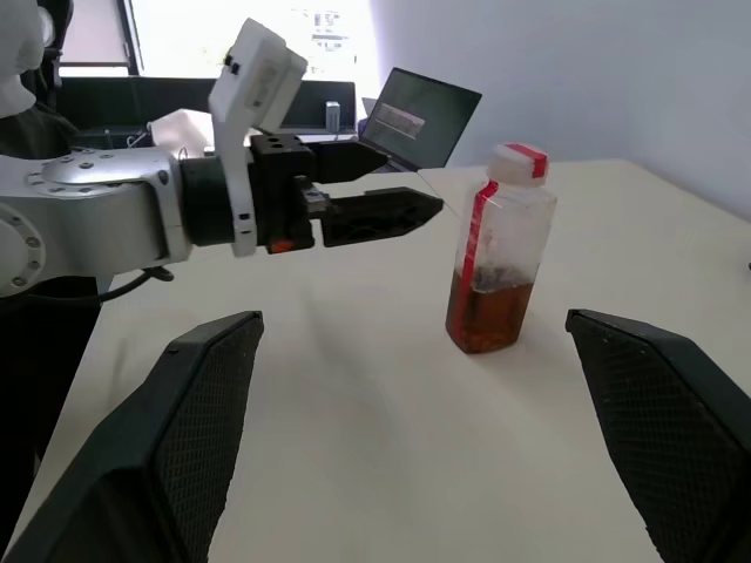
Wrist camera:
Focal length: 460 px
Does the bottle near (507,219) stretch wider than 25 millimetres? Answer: Yes.
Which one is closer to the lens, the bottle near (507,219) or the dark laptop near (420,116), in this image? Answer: The bottle.
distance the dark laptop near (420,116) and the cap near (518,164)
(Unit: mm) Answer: 870 millimetres.
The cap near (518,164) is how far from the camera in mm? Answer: 290 millimetres.
